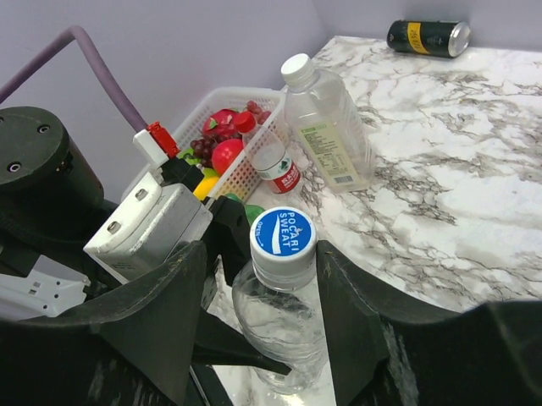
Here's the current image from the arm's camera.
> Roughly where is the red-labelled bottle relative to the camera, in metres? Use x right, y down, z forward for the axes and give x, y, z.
(-0.011, -0.083, 0.533)
